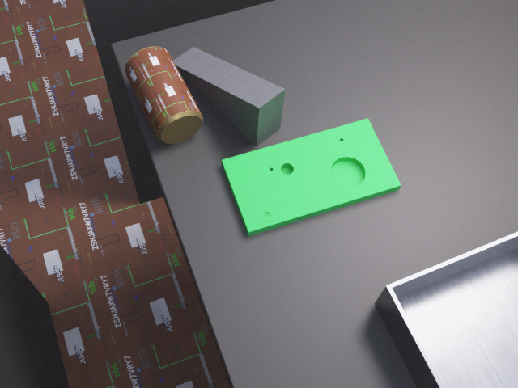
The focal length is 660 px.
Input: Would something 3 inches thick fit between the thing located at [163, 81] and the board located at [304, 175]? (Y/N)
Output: N
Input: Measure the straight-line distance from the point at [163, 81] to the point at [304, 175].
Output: around 9 inches
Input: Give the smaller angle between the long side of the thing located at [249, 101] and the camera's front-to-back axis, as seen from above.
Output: around 47 degrees
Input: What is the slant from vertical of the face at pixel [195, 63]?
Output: around 63 degrees
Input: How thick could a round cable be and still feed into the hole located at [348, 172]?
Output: around 2 inches
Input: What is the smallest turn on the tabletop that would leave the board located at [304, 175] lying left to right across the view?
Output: around 19 degrees
